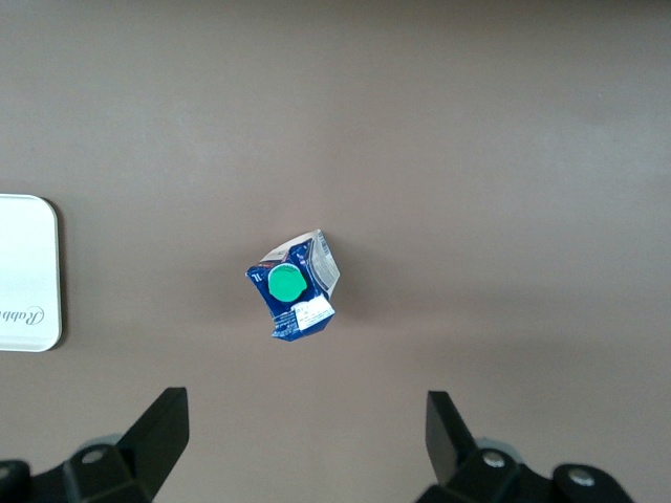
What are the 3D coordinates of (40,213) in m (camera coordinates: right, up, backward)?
(-0.403, 0.054, -0.544)

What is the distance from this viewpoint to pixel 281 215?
547 millimetres

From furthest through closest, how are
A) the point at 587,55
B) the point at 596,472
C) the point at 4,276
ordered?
1. the point at 4,276
2. the point at 587,55
3. the point at 596,472

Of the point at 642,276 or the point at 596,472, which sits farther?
the point at 642,276

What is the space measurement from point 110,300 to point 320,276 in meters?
0.34

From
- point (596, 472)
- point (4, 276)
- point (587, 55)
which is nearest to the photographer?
point (596, 472)

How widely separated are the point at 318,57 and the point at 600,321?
1.713 ft

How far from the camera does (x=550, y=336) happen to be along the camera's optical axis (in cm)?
55.9

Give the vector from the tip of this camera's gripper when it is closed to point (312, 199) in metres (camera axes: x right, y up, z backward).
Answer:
(-0.023, 0.131, -0.380)

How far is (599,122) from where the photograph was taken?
0.53 meters

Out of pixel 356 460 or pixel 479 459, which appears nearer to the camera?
pixel 479 459

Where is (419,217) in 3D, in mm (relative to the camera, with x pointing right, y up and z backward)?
(109, 48, -544)

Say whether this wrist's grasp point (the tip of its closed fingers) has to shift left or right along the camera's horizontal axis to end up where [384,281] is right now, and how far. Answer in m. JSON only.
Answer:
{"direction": "right", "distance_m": 0.074}

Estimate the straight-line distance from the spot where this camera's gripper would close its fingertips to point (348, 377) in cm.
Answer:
42.4

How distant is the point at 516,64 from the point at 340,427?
1.792 feet

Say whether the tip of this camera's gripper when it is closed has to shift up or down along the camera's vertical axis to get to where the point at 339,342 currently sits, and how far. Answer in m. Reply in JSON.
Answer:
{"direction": "down", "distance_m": 0.064}

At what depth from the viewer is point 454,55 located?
51.9 centimetres

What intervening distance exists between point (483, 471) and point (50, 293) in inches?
24.82

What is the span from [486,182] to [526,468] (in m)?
0.48

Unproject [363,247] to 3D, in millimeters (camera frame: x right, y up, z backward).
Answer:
(34, 7, -550)

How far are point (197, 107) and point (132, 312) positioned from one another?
11.67 inches

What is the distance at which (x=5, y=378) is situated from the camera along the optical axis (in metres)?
0.58

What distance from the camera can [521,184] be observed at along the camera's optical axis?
537mm

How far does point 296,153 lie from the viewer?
1.761 ft

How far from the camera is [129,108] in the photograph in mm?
533

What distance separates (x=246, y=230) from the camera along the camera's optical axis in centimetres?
55.0
